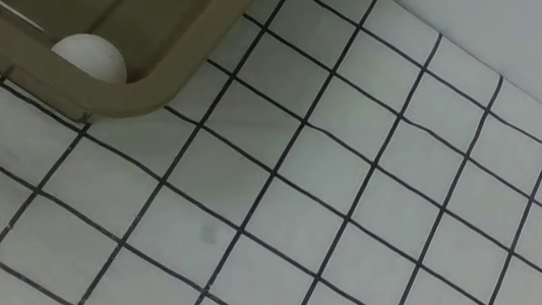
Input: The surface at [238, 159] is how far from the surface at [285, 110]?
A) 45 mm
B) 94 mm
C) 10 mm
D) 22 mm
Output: A
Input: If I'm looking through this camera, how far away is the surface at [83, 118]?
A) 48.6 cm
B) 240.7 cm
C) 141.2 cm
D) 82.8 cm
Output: A
